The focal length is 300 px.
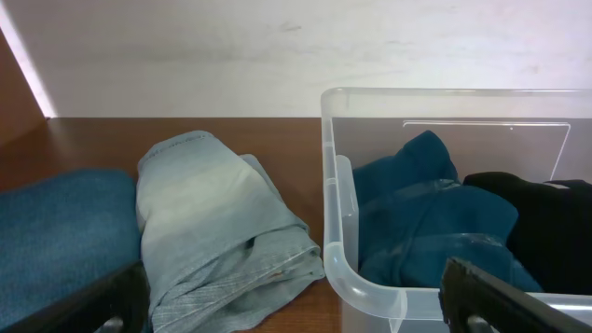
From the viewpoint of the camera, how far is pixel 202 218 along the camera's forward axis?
11.61 inches

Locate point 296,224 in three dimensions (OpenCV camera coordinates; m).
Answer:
(0.001, 0.054, 0.283)

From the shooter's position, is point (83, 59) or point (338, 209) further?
point (83, 59)

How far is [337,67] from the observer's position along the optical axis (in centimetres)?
57.1

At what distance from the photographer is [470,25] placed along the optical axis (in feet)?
1.72

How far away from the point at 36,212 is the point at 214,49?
0.39 metres

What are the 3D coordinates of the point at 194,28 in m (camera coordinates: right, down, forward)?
(-0.183, -0.249, 0.545)

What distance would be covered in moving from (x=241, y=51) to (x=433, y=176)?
422 millimetres

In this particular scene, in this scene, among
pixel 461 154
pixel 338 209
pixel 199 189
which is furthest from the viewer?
pixel 461 154

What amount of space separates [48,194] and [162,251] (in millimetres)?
151

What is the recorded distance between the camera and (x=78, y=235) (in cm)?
26.5

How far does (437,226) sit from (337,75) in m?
0.40

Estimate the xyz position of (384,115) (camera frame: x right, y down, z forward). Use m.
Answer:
(0.104, -0.060, 0.354)

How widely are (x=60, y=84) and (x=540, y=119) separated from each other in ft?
2.67

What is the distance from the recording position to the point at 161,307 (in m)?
0.22

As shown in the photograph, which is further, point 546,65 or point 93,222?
point 546,65

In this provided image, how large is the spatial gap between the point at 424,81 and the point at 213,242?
502 millimetres

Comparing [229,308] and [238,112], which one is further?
[238,112]

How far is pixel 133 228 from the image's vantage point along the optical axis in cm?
29.4

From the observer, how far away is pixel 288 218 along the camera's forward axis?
282 millimetres

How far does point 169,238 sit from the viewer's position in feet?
0.91

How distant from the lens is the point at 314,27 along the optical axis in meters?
0.54

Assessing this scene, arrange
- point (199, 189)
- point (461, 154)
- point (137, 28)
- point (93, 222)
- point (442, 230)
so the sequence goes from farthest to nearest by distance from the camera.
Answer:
point (137, 28)
point (461, 154)
point (199, 189)
point (93, 222)
point (442, 230)
